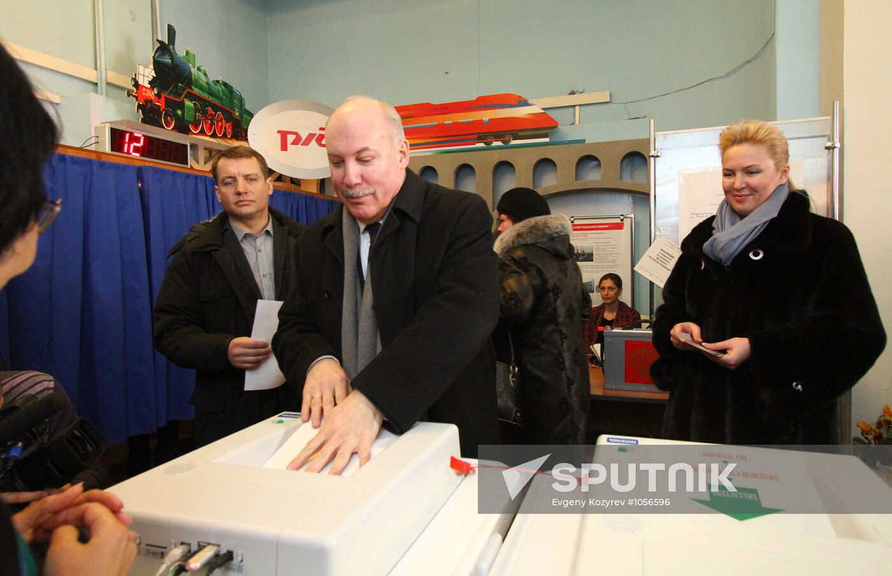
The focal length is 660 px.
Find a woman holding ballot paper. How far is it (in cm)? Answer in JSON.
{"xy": [764, 310], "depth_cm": 176.1}
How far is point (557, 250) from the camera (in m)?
2.251
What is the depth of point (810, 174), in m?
2.823
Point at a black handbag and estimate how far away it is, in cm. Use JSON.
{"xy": [508, 388], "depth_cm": 222.5}
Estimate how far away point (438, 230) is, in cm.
145.4
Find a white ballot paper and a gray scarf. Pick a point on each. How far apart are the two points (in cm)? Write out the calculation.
White ballot paper: pixel (308, 436), depth ≈ 117.7 cm
Gray scarf: pixel (357, 307), depth ≈ 147.6 cm
Difference across the image ≈ 22.6 cm
Depth difference = 147.6 − 117.7 = 29.9 cm
Distance = √(difference across the image² + depth difference²) = √(22.6² + 29.9²) = 37.5 cm
